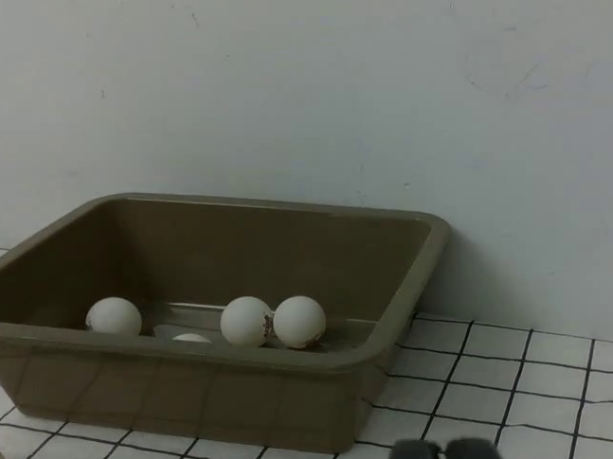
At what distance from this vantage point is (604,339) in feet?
2.084

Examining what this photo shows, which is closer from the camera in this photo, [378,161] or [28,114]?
[378,161]

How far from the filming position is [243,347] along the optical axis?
1.669 ft

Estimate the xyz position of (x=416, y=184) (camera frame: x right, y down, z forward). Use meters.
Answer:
(0.084, -0.035, 0.658)

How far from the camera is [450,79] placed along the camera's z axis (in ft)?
2.003

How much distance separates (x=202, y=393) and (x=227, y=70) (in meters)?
0.275

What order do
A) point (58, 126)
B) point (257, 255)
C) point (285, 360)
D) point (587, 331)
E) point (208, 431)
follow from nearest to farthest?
point (285, 360), point (208, 431), point (587, 331), point (257, 255), point (58, 126)

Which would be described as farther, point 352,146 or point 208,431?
point 352,146

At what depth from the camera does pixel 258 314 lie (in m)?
0.651

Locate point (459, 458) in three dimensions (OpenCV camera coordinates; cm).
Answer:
(1.9, 2.9, 10.4)

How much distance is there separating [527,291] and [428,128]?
0.148 meters

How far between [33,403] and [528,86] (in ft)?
1.309

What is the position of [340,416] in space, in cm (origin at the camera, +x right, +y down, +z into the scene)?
(2.0, 11.4, 51.9)

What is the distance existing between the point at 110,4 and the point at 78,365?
30.9cm

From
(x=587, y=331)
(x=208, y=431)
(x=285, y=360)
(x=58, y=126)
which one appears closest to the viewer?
(x=285, y=360)

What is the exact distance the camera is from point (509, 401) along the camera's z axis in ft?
1.887

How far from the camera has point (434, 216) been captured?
25.77 inches

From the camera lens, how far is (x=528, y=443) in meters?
0.530

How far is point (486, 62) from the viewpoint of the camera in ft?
1.943

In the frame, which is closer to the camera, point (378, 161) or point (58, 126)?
point (378, 161)

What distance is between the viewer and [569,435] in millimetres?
533

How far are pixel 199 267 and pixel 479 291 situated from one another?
0.234 meters

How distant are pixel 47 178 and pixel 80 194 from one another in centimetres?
3.4
